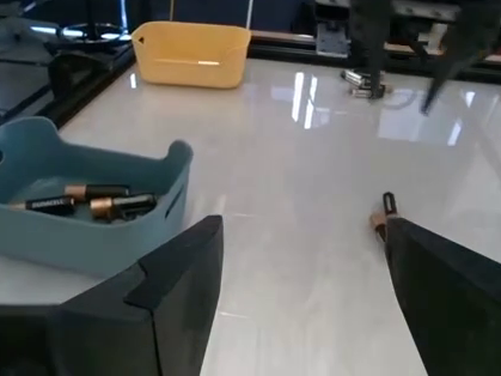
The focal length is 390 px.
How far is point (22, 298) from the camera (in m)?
0.239
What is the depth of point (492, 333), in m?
0.061
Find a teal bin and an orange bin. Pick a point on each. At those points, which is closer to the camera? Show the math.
Teal bin: at (14, 167), depth: about 30.4 cm
Orange bin: at (190, 53), depth: about 57.2 cm
Depths: 30.4 < 57.2
Answer: teal bin
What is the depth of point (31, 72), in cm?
250.0
